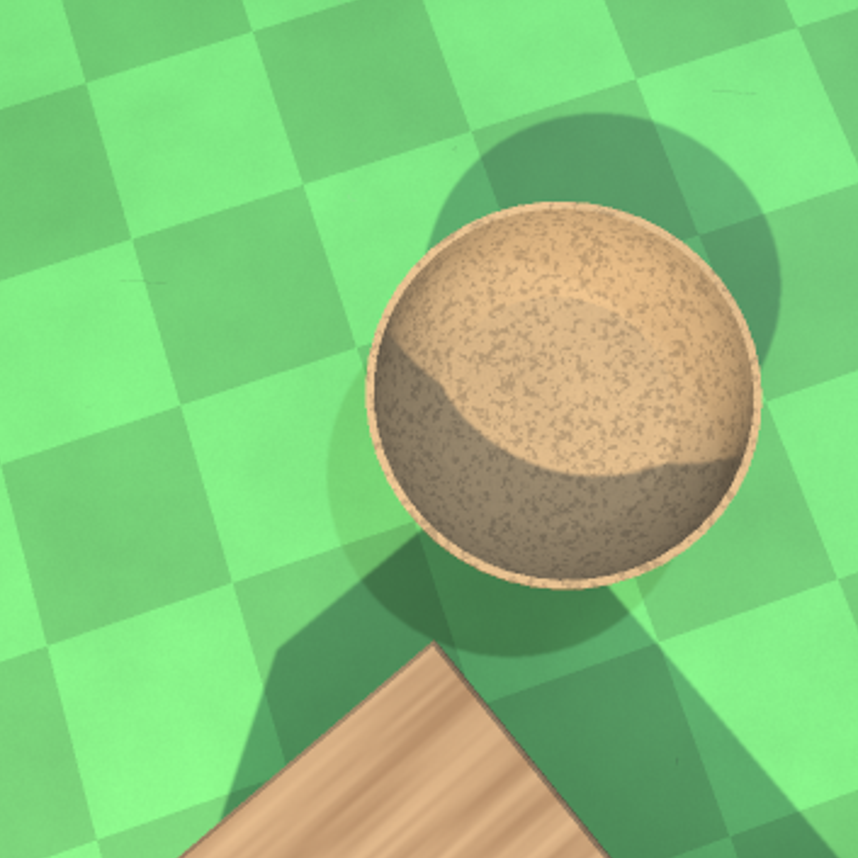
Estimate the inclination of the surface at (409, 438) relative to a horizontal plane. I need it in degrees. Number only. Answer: 52
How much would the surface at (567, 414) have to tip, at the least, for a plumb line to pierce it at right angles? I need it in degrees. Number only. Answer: 0
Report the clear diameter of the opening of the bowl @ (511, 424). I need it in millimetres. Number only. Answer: 79
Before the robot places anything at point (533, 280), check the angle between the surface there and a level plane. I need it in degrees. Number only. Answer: 44
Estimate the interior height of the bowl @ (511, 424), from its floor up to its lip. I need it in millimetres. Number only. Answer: 26
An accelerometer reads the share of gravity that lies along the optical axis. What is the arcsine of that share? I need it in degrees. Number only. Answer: 79
